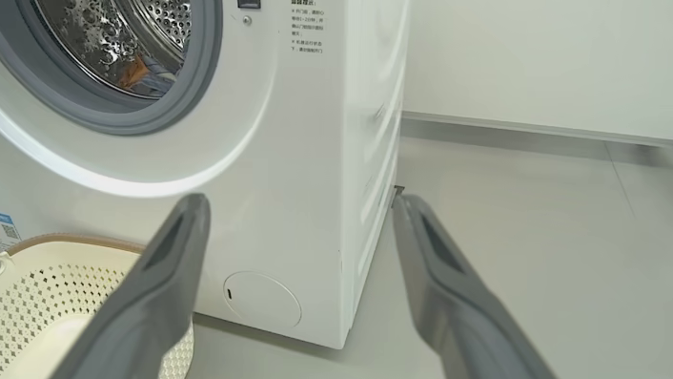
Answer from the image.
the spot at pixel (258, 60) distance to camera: 408 mm
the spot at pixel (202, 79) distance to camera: 432 mm
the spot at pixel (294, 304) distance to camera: 557 mm
